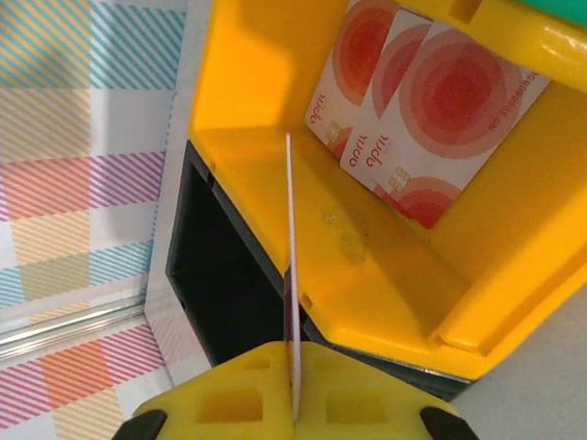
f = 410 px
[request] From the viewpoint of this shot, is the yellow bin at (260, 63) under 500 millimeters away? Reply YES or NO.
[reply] YES
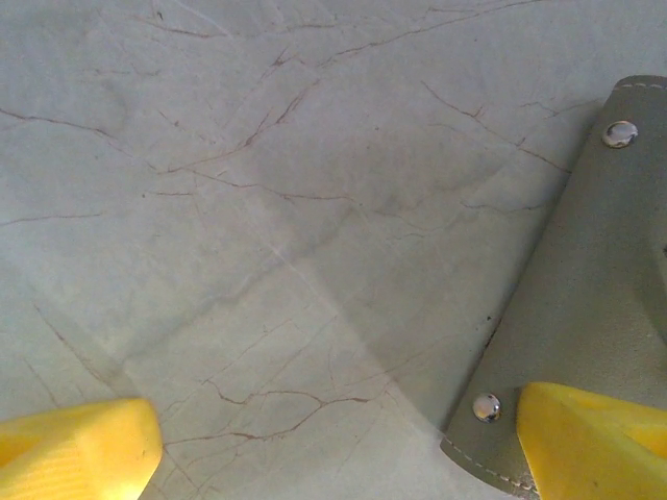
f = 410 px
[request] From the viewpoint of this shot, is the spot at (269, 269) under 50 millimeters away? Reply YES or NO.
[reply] NO
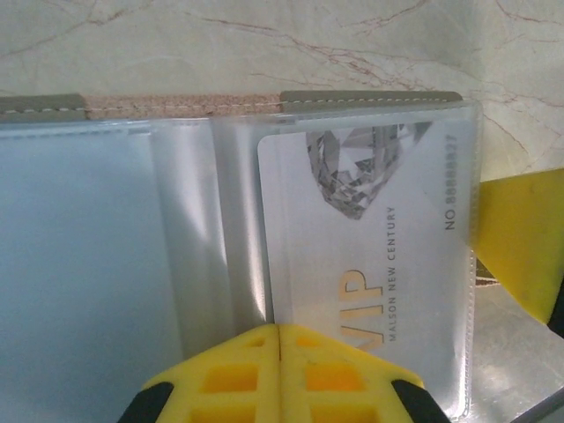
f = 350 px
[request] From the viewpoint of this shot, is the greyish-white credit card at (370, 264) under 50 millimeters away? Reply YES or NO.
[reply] NO
